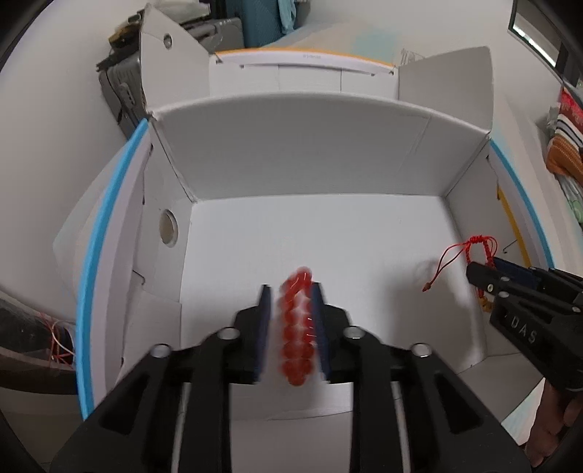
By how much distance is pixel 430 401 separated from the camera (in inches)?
1.55

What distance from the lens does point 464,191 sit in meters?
0.211

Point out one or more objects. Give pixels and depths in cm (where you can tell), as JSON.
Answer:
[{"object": "red bead bracelet", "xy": [297, 323]}, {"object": "open white cardboard box", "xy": [291, 160], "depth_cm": 19.6}]

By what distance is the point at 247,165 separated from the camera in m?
0.197

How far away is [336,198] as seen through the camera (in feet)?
0.793

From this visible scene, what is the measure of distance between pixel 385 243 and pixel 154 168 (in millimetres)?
226

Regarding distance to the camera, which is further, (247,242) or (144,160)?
(247,242)

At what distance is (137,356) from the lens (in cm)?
10.5

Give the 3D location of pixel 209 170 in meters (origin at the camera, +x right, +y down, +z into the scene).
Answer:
(-0.076, -0.065, 0.197)

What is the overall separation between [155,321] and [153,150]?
13.3cm

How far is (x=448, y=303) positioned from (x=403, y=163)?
0.156 metres

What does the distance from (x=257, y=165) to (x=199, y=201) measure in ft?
0.277

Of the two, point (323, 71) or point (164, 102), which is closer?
point (164, 102)

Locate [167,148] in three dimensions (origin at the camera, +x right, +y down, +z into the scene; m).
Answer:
(-0.105, -0.078, 0.162)

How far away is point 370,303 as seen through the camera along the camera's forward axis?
191 millimetres

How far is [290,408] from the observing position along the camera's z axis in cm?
14.9

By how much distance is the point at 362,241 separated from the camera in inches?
8.62

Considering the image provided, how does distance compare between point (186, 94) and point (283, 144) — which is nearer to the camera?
point (283, 144)
